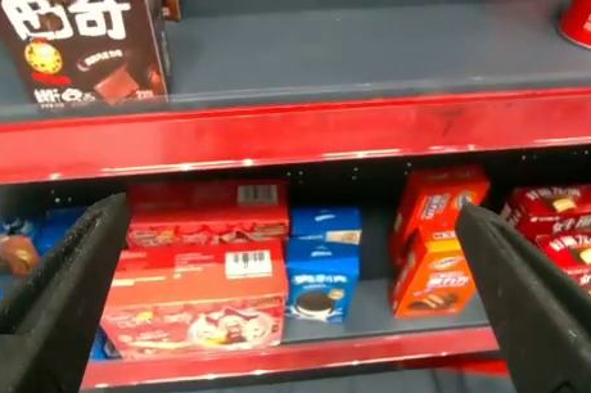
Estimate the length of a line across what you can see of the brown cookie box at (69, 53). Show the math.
Actual size: about 9.3 cm
Edge pixels: (10, 53), (165, 53)
Size in the image = 165 - 10 = 155 px
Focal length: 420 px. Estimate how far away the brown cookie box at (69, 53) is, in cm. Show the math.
Distance from the camera = focal length * actual size / size in the image = 420 * 9.3 / 155 = 25.2 cm
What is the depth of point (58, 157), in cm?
28.8
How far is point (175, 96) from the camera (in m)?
0.28
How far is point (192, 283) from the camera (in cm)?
50.5
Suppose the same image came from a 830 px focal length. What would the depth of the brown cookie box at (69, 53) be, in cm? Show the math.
Distance from the camera = focal length * actual size / size in the image = 830 * 9.3 / 155 = 49.8 cm
